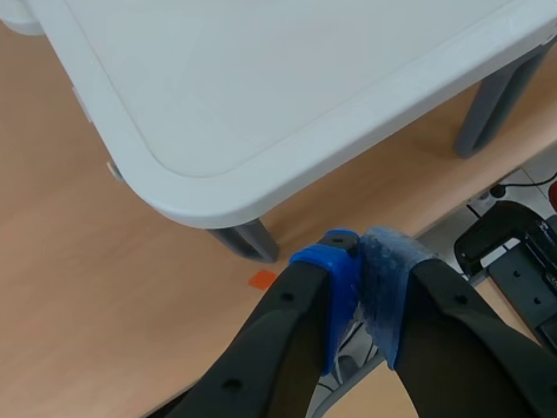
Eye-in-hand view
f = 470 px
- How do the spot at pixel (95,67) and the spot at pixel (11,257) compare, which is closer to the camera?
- the spot at pixel (95,67)
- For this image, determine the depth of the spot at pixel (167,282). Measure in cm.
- 50.1 cm
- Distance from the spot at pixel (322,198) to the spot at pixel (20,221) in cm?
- 34.4 cm
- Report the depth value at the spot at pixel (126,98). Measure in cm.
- 28.9 cm
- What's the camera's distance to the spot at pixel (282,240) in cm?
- 48.8 cm
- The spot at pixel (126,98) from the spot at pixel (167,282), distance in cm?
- 25.7 cm
